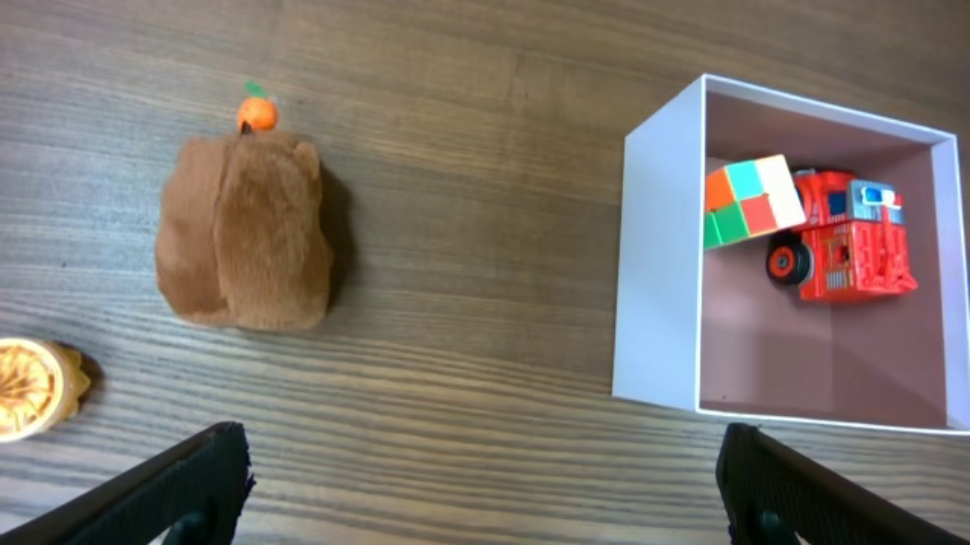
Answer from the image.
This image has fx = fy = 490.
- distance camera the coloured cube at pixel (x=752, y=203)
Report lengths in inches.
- 12.6 in
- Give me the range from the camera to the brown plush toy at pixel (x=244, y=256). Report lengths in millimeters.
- 219 mm
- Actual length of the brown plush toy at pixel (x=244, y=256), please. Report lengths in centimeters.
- 10.1 cm
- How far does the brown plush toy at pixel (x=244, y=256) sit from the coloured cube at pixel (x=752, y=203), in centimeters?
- 30.2 cm
